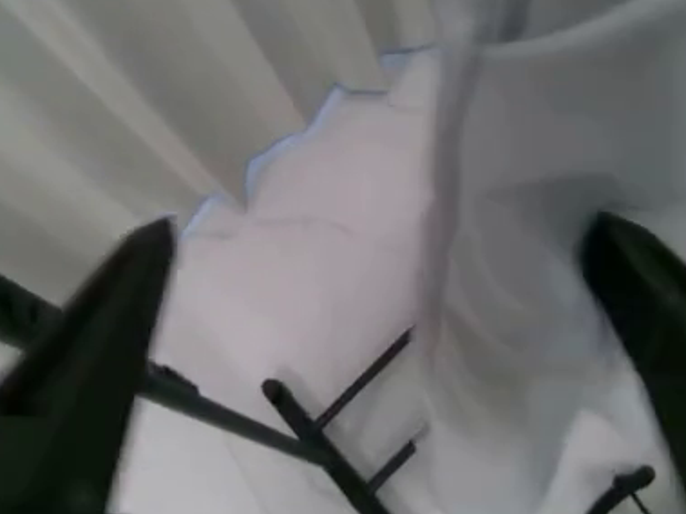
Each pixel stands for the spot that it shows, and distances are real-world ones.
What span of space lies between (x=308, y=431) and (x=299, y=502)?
0.114 meters

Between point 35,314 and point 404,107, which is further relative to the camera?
point 404,107

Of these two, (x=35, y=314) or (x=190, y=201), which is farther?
(x=190, y=201)

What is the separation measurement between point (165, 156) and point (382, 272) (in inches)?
19.65

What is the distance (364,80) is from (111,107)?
1.796ft

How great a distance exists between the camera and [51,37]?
91.9cm

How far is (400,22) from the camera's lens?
1.284 meters

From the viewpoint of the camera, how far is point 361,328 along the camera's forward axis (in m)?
1.100

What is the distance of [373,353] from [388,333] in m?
0.045

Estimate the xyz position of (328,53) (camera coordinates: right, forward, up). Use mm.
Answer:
(-32, 1275, 442)

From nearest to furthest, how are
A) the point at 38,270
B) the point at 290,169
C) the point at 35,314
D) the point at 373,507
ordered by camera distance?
the point at 35,314
the point at 373,507
the point at 38,270
the point at 290,169

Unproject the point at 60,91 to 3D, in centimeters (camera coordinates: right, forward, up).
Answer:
(-48.3, 99.2, 28.3)

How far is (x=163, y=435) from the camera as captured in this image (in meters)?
1.117

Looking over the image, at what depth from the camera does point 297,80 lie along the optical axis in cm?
127.0

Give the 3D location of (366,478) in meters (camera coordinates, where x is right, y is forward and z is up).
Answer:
(0.038, 0.975, -0.366)

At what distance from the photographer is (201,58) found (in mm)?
1115

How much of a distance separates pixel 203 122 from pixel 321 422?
0.632 meters

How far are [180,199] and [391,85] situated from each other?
1.767ft

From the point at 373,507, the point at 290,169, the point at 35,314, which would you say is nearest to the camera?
the point at 35,314

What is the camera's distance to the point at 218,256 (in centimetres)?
127.8

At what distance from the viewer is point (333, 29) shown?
1.199m

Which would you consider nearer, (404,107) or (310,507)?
(310,507)

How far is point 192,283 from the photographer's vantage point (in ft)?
4.151
